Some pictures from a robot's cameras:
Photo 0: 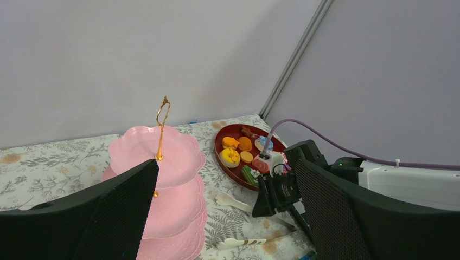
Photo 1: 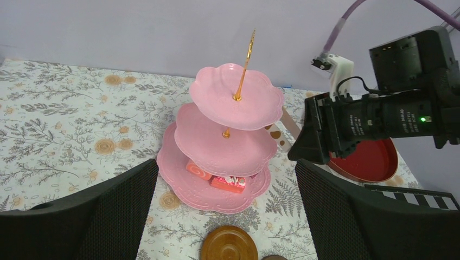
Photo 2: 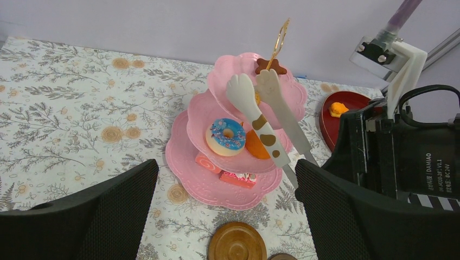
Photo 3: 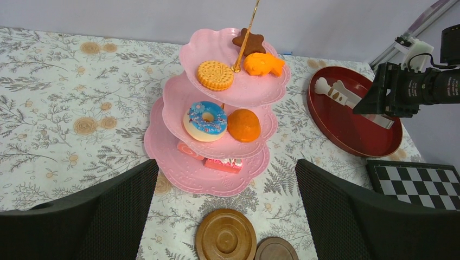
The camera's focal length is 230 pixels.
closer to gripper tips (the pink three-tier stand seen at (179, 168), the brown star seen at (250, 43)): The brown star
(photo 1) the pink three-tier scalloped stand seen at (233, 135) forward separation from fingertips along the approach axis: 8.4 inches
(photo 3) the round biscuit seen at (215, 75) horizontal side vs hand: Left
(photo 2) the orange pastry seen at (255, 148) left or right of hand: Right
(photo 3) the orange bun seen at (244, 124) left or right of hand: Right
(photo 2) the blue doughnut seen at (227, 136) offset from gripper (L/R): Left by 0.2 inches
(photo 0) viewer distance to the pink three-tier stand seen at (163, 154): 15.9 inches
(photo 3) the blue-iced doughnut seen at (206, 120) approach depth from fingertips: 6.5 inches
